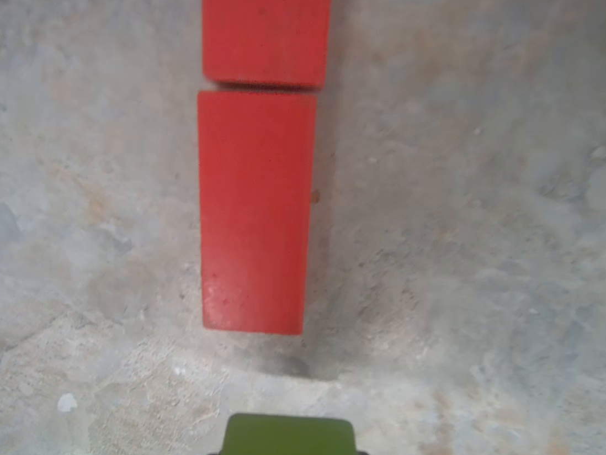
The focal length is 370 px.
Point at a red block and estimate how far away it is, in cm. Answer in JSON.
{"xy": [254, 127], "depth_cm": 9.2}
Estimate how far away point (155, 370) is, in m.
0.135
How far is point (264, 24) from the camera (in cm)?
8.5
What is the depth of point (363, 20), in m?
0.099
